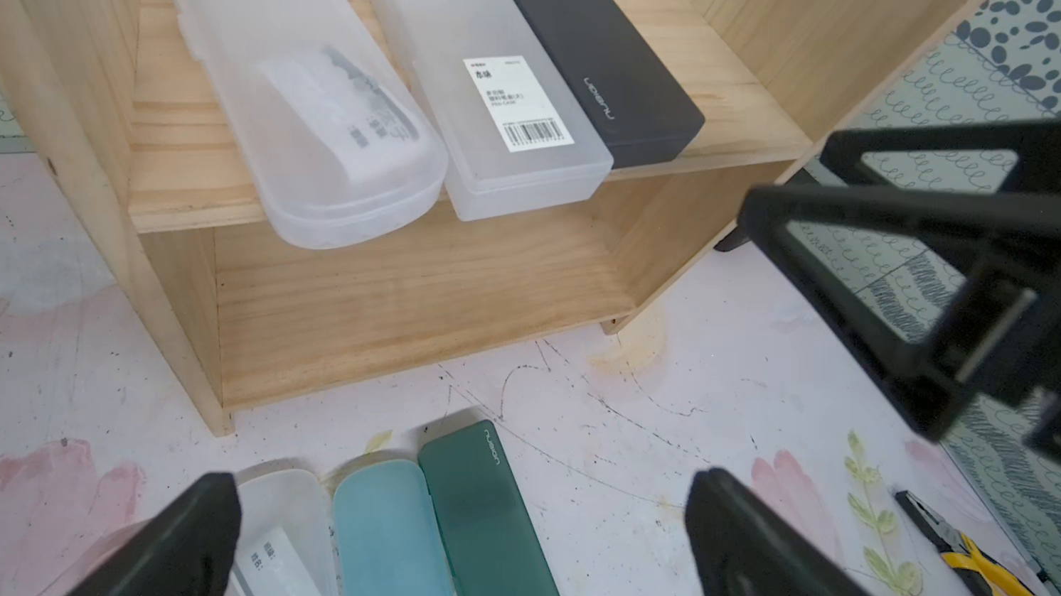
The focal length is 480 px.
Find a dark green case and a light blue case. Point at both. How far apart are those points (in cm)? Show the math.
Dark green case: at (503, 577), depth ≈ 35.7 cm
Light blue case: at (394, 568), depth ≈ 35.3 cm
Offset across the image ≈ 8.1 cm
Depth offset = 35.7 - 35.3 = 0.4 cm
Total distance = √(offset across the image² + depth offset²) = √(8.1² + 0.4²) = 8.1 cm
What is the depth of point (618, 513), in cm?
42.6
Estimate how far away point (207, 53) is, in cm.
19.7
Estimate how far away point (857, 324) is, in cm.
14.7
